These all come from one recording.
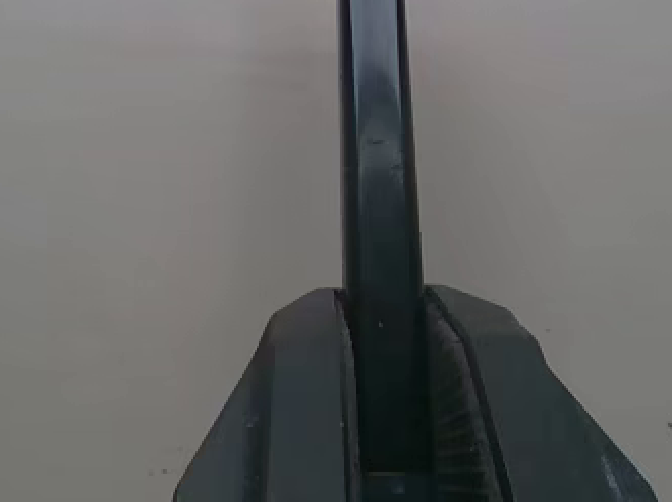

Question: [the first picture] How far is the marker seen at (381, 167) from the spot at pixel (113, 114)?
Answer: 5.3 centimetres

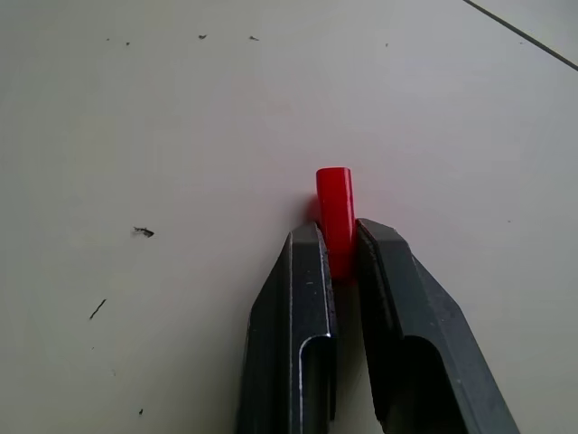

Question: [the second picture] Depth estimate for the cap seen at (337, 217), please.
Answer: 9.5 centimetres

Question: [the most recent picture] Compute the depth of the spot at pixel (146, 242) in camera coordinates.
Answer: 10.5 centimetres

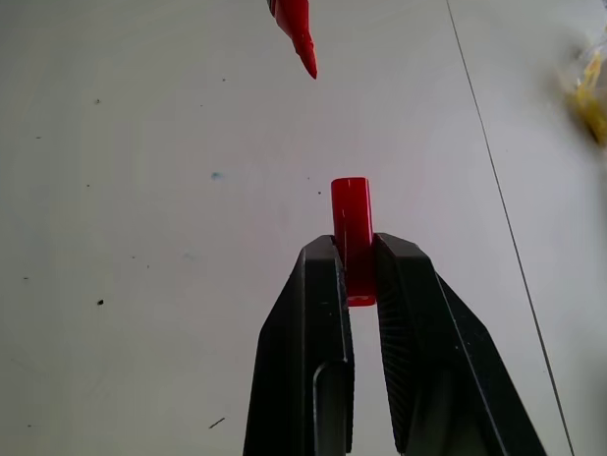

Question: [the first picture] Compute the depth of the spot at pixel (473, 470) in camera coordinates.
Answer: 6.9 centimetres

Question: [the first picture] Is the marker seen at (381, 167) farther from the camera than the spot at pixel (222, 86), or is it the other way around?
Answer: The spot at pixel (222, 86)

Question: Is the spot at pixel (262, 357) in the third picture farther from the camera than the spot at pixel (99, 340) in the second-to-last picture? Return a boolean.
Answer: False

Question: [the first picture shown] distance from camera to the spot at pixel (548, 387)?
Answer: 7.3 centimetres

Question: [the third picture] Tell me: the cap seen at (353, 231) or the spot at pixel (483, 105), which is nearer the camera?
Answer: The cap seen at (353, 231)

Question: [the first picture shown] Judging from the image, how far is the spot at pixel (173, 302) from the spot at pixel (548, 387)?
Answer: 6.1 centimetres

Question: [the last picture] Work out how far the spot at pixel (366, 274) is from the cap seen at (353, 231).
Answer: 1.1 centimetres

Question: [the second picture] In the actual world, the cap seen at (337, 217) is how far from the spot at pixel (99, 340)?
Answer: 7.0 centimetres

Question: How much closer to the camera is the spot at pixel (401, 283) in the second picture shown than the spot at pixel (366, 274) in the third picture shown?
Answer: 2.6 centimetres

